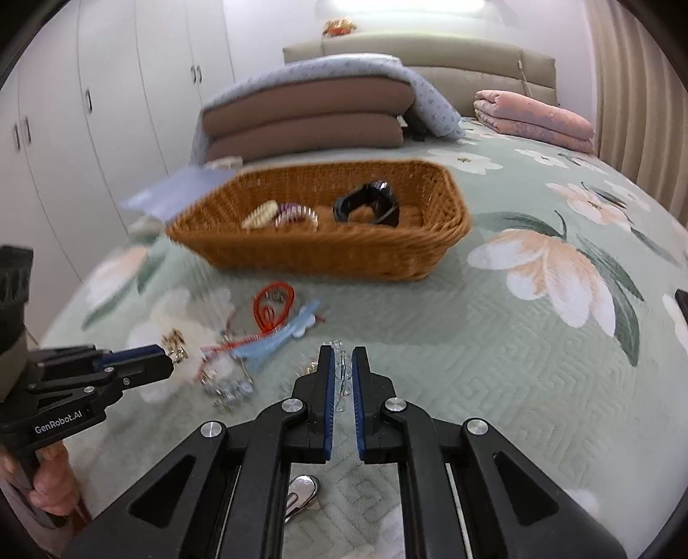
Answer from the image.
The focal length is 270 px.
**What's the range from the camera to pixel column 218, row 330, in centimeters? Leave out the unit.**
20.3

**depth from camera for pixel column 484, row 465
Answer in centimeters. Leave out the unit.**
4.8

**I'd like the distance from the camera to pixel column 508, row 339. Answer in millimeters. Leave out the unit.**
159

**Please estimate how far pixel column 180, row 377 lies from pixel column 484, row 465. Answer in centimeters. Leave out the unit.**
20.2

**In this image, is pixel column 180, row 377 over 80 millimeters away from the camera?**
Yes.

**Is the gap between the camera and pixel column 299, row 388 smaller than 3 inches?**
No.

